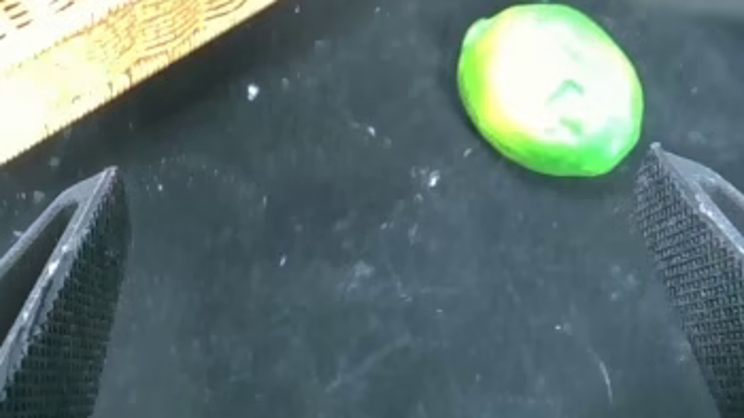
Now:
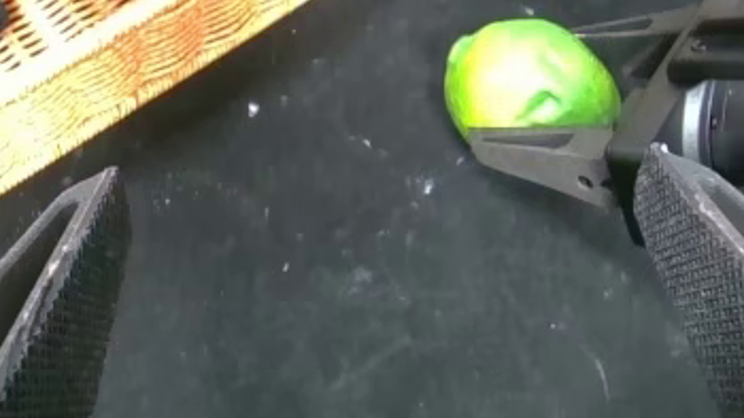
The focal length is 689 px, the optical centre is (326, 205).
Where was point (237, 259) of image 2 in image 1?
[232, 250]
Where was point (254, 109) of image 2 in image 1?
[253, 91]
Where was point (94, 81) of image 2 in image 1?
[86, 57]
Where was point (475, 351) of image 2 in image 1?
[477, 351]
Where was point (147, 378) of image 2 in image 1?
[135, 373]
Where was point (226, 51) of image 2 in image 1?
[225, 30]
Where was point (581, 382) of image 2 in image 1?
[585, 387]
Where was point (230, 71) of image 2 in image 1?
[229, 50]
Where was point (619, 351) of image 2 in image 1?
[625, 354]
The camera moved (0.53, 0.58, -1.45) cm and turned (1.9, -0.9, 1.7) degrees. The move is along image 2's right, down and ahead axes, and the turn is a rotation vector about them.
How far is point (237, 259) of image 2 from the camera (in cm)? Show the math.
Match in image 1: (232, 250)
Lens distortion: small
Corrected for the turn = (232, 250) rotated by (-1.9, 0.9, -1.7) degrees = (244, 276)
Parallax in y = 276 - 259 = 17 px
Pixels from centre = 276 - 205 = 71 px
Depth = (focal length · move down - pixels from centre · move ahead) / parallax = (689 · 0.58 - 71 · (-1.45)) / 17 = (399.62 - (-102.95)) / 17 = 502.57 / 17 = 29.6 cm
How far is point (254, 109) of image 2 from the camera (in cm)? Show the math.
Match in image 1: (253, 91)
Lens distortion: small
Corrected for the turn = (253, 91) rotated by (-1.9, 0.9, -1.7) degrees = (261, 117)
Parallax in y = 117 - 109 = 8 px, too small to triangulate
Depth ≈ 32.9 cm
